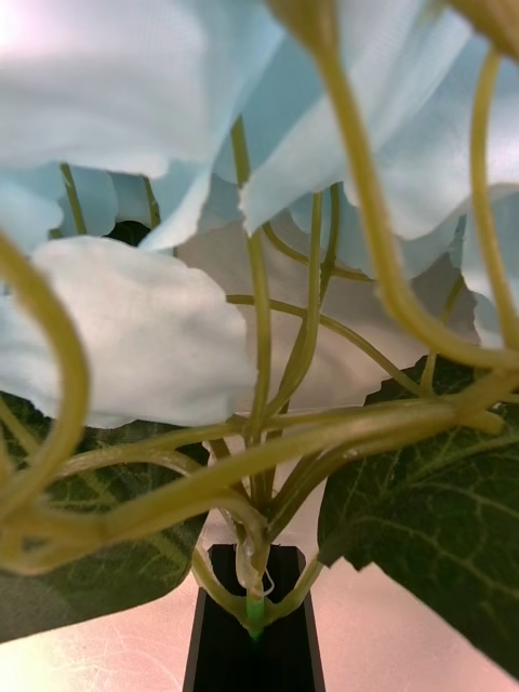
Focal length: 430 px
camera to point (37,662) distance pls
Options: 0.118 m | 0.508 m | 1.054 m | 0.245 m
0.118 m

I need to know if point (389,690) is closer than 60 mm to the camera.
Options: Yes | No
No

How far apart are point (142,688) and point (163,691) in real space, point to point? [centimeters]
0.6 cm.

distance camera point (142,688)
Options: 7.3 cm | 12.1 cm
12.1 cm

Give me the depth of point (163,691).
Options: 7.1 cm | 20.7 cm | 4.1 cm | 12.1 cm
12.1 cm

